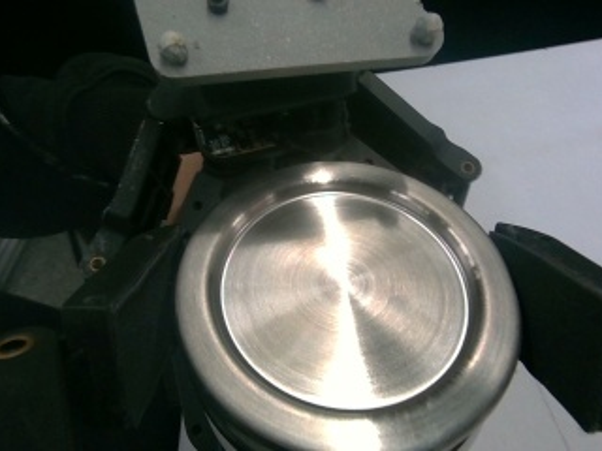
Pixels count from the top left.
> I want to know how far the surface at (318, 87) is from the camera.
It's roughly 0.130 meters from the lens.
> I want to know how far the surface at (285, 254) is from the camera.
It's roughly 0.085 meters from the lens.
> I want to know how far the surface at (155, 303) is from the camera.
It's roughly 0.078 meters from the lens.
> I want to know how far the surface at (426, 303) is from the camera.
It's roughly 0.079 meters from the lens.
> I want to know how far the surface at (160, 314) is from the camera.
It's roughly 0.081 meters from the lens.
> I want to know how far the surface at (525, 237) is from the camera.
It's roughly 0.088 meters from the lens.
